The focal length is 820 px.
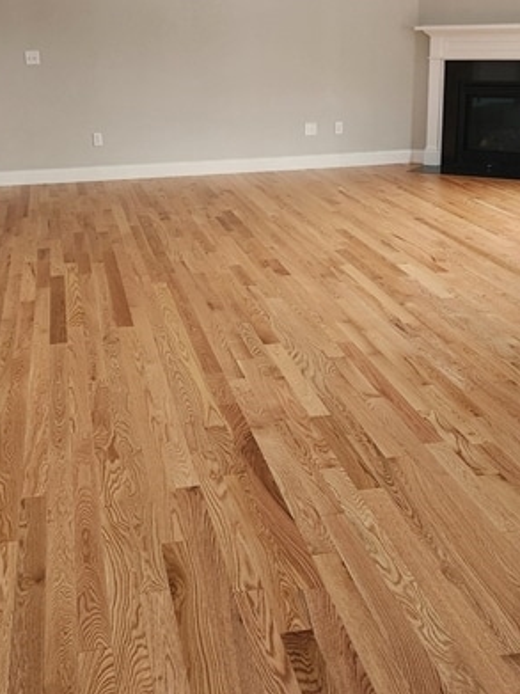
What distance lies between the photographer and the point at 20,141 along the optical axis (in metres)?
7.47

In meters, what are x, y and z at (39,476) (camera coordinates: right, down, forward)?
(-0.74, 0.43, 2.79)

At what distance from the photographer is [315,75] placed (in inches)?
310

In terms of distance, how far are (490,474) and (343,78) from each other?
19.6ft

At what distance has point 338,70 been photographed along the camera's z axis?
7890mm

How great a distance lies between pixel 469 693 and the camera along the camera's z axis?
1929 millimetres

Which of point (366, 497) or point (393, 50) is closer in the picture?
point (366, 497)

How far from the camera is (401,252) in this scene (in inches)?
210

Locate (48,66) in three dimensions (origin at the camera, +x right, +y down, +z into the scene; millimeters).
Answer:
(-1949, -2589, 7290)

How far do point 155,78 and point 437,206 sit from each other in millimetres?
2955

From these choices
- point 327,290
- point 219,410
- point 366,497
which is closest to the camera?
point 366,497

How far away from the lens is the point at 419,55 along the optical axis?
7984 mm

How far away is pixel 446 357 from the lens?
12.2ft

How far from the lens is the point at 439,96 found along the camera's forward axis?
25.9 feet

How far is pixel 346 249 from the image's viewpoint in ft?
17.8

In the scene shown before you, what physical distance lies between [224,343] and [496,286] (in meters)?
1.74

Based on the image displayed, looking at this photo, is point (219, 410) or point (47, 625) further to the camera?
point (219, 410)

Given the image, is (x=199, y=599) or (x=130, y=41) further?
(x=130, y=41)

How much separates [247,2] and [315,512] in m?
6.18

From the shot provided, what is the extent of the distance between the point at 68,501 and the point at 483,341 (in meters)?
2.14

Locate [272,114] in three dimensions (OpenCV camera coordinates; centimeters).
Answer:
(12, -231, 792)

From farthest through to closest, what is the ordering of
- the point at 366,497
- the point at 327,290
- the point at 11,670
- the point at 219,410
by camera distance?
the point at 327,290 → the point at 219,410 → the point at 366,497 → the point at 11,670

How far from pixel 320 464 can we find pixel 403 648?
2.91 ft
